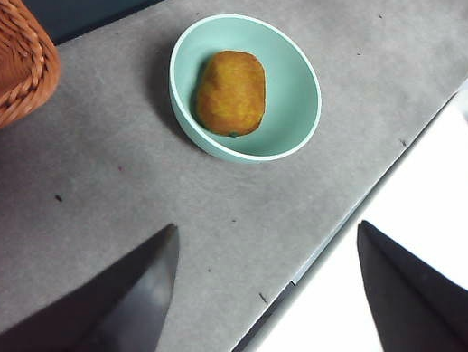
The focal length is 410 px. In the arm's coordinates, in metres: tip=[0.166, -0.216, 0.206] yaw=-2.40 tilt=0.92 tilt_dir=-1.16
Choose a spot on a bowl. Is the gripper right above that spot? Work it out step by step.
Bowl: at (290, 121)
Where the gripper would land: (164, 302)
Gap right in the image ≈ 0.081 m
Gap up in the image ≈ 0.139 m
Image right, in the arm's axes = (cos(yaw), sin(yaw)) = (cos(-2.40), sin(-2.40)) = (-0.737, -0.675)
Image up, in the arm's axes = (-sin(yaw), cos(yaw)) = (0.675, -0.737)
Move = gap right × image right + gap up × image up = 0.081 × (-0.737, -0.675) + 0.139 × (0.675, -0.737) = (0.034, -0.157) m
New position = tip + move = (0.166, -0.216) + (0.034, -0.157) = (0.200, -0.373) m
Length of the move = √(0.034² + (-0.157)²) = 0.161 m
Lined up (within 0.02 m)? 0.161 ≥ 0.02, so no
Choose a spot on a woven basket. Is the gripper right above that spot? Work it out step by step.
Woven basket: at (16, 61)
Where the gripper would land: (164, 302)
Gap right in the image ≈ -0.111 m
Gap up in the image ≈ 0.122 m
Image right, in the arm's axes = (cos(yaw), sin(yaw)) = (cos(-2.40), sin(-2.40)) = (-0.737, -0.675)
Image up, in the arm's axes = (-sin(yaw), cos(yaw)) = (0.675, -0.737)
Move = gap right × image right + gap up × image up = -0.111 × (-0.737, -0.675) + 0.122 × (0.675, -0.737) = (0.164, -0.015) m
New position = tip + move = (0.166, -0.216) + (0.164, -0.015) = (0.330, -0.231) m
Length of the move = √(0.164² + (-0.015)²) = 0.165 m
Lined up (within 0.02 m)? 0.165 ≥ 0.02, so no
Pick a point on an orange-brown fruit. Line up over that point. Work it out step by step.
Orange-brown fruit: at (231, 89)
Where the gripper would land: (164, 302)
Gap right in the image ≈ 0.023 m
Gap up in the image ≈ 0.143 m
Image right, in the arm's axes = (cos(yaw), sin(yaw)) = (cos(-2.40), sin(-2.40)) = (-0.737, -0.675)
Image up, in the arm's axes = (-sin(yaw), cos(yaw)) = (0.675, -0.737)
Move = gap right × image right + gap up × image up = 0.023 × (-0.737, -0.675) + 0.143 × (0.675, -0.737) = (0.080, -0.121) m
New position = tip + move = (0.166, -0.216) + (0.080, -0.121) = (0.246, -0.337) m
Length of the move = √(0.080² + (-0.121)²) = 0.145 m
Lined up before moving (within 0.02 m)? 0.145 ≥ 0.02, so no
